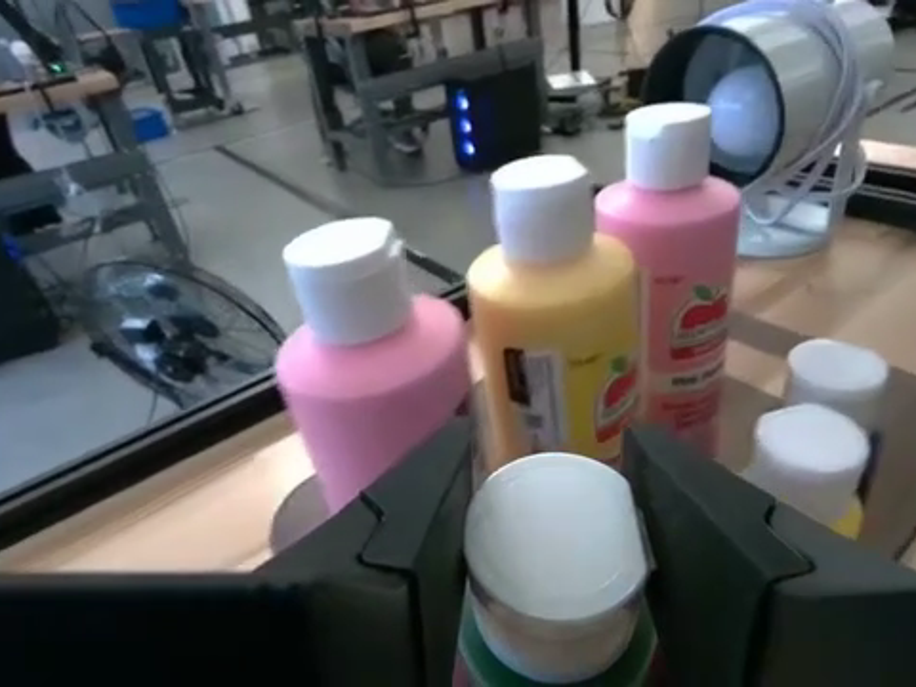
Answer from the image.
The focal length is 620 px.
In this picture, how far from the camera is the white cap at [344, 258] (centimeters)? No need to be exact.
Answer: 13 cm
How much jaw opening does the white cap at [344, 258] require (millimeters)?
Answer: 25 mm
